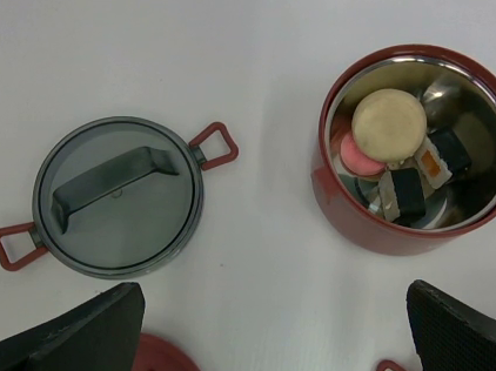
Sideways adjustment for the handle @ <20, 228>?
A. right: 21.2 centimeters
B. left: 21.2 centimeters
B.
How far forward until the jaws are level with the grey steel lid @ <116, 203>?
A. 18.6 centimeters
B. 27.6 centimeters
A.
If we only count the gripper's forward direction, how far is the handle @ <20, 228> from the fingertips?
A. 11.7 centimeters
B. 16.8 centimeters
B.
